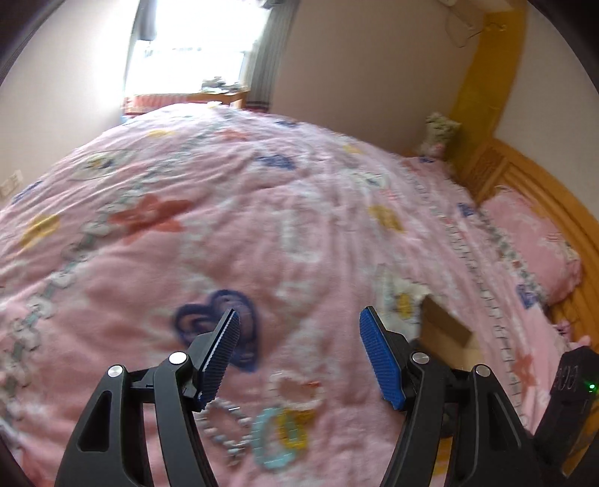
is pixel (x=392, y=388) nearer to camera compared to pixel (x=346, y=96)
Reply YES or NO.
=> YES
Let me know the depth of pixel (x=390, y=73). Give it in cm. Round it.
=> It's about 127 cm away.
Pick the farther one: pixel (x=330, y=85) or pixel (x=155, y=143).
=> Pixel (x=330, y=85) is farther.
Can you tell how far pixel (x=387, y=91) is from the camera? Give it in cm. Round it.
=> It's roughly 136 cm from the lens.
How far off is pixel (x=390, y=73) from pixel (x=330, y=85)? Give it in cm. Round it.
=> Best guess: 51 cm.
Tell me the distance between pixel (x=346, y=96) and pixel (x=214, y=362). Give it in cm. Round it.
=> 193 cm
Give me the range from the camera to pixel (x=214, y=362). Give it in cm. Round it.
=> Approximately 8 cm.
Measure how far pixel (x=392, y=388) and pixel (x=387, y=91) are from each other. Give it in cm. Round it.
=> Around 200 cm, point to point.
